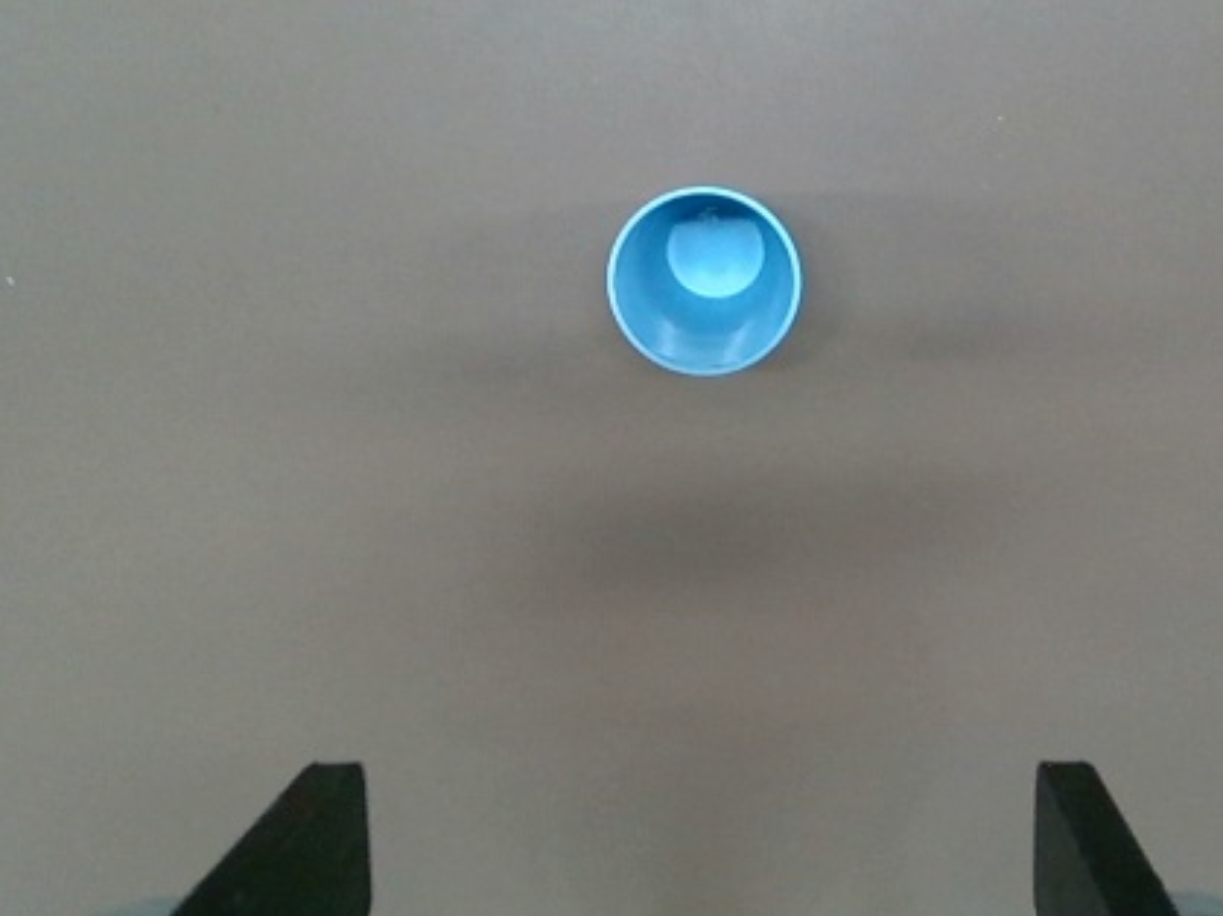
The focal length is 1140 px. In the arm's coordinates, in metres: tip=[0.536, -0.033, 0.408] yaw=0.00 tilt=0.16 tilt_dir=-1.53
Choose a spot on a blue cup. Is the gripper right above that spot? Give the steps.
Blue cup: at (704, 261)
Where the gripper would land: (749, 280)
Gap right in the image ≈ -0.022 m
Gap up in the image ≈ 0.010 m
Image right, in the arm's axes = (cos(yaw), sin(yaw)) = (cos(0.00), sin(0.00)) = (1.000, 0.000)
Image up, in the arm's axes = (-sin(yaw), cos(yaw)) = (0.000, 1.000)
Move = gap right × image right + gap up × image up = -0.022 × (1.000, 0.000) + 0.010 × (0.000, 1.000) = (-0.022, 0.010) m
Target = tip + move = (0.536, -0.033) + (-0.022, 0.010) = (0.514, -0.023) m
Distance to move = √((-0.022)² + 0.010²) = 0.024 m
Lined up (within 0.02 m)? 0.024 ≥ 0.02, so no
